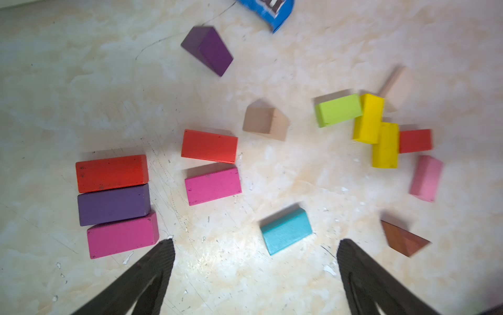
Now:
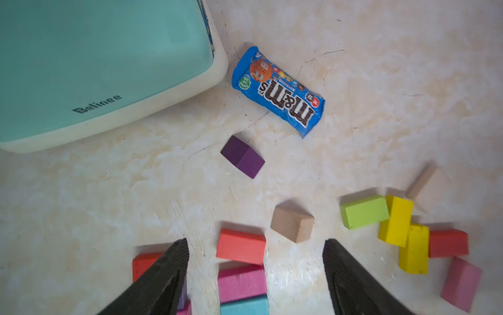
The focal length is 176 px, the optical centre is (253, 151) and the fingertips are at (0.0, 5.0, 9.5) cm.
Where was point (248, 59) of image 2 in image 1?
out of view
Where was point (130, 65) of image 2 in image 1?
out of view
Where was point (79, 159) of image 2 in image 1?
out of view
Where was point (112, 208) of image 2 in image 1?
[44, 107]
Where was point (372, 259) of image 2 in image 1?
[346, 161]
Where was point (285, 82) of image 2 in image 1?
out of view
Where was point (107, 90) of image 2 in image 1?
out of view
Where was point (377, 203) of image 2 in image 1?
[350, 99]
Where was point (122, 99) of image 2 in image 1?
out of view
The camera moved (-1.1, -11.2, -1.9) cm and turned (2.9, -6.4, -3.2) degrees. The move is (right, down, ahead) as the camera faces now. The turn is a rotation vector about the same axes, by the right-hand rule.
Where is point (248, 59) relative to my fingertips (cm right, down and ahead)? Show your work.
In image 1: out of view, so can't triangulate
Depth ≈ 23.9 cm
Right of the camera ≈ -0.6 cm
Down from the camera ≈ -11.7 cm
From the fingertips = (right, down, depth) − fingertips = (-0.6, -11.7, 23.9) − (0.0, 5.0, 9.5) = (-0.6, -16.7, 14.4) cm
Between the fingers? no
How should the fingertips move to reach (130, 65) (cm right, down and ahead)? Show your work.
In image 1: out of view, so can't triangulate
Depth ≈ 15.3 cm
Right of the camera ≈ -10.7 cm
Down from the camera ≈ -7.0 cm
From the fingertips = (right, down, depth) − fingertips = (-10.7, -7.0, 15.3) − (0.0, 5.0, 9.5) = (-10.7, -12.0, 5.8) cm
Between the fingers? no
